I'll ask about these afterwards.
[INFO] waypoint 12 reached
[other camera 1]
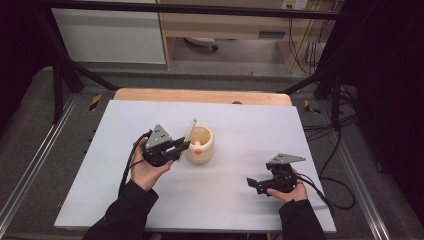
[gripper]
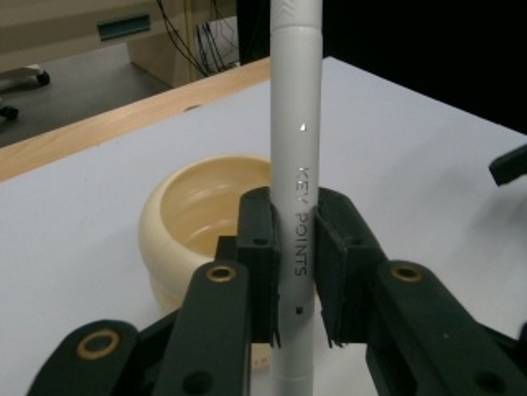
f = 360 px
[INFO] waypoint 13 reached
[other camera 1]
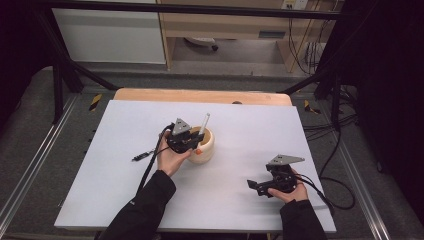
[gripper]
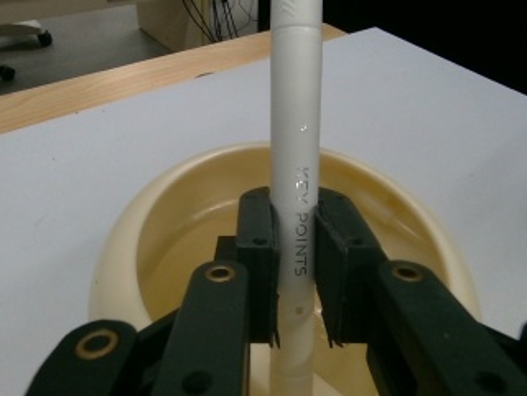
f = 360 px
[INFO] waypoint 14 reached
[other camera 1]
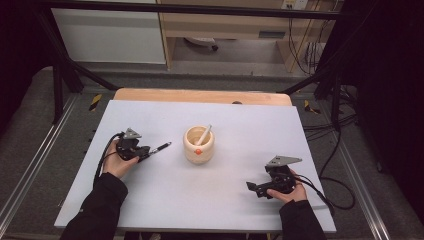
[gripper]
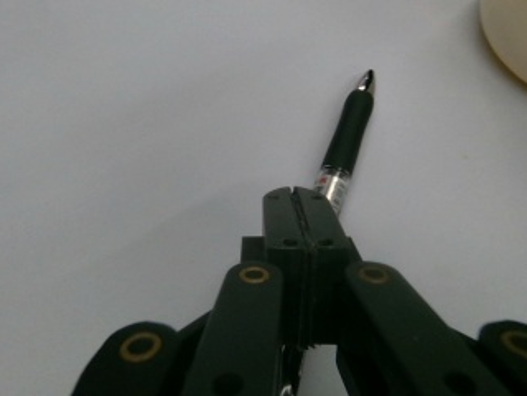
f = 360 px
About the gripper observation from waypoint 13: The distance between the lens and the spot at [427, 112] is thirty-four centimetres.
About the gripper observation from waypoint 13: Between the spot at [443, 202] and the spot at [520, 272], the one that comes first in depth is the spot at [520, 272].
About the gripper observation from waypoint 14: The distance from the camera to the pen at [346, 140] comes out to thirteen centimetres.
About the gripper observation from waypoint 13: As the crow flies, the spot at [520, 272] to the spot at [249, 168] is twenty centimetres.
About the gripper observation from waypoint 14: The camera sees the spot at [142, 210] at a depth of thirteen centimetres.
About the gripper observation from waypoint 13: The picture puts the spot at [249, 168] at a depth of eleven centimetres.
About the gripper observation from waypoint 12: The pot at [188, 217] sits twenty-one centimetres from the camera.
